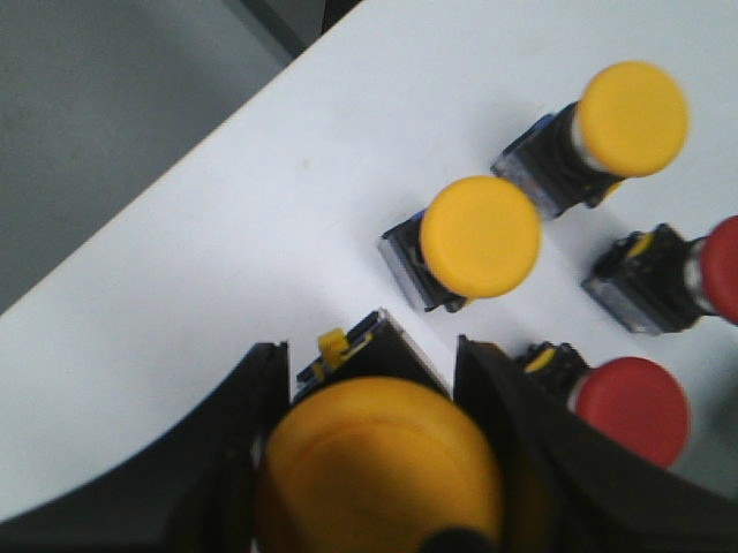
- Depth check: which is nearer the camera, the spot at (332,462) or the spot at (721,176)? Tell me briefly.
- The closer one is the spot at (332,462).
- Looking at this photo, is the spot at (543,259) or the spot at (114,366) farther from where the picture was taken? Tell me briefly.
- That would be the spot at (543,259).
- how far away is the spot at (426,50) from the camera in this shot
Roughly is fine. Tell me briefly.
- Estimated at 26 cm.
- The spot at (459,174) is how far from the spot at (114,366)? Roughly is fine. Tell me briefly.
- Around 16 cm, point to point.
- I want to know how far the spot at (556,25) is from the spot at (543,259). Roughly is fine. Tell me briefly.
- Straight line: 11 cm.
- What distance is the spot at (459,174) from the camera at? Roughly is fine. Tell me briefly.
- About 26 cm.
- Report the point-to-point distance between the spot at (721,176) and the spot at (426,50). Roughly is fine. Tell me briefly.
- Close to 16 cm.
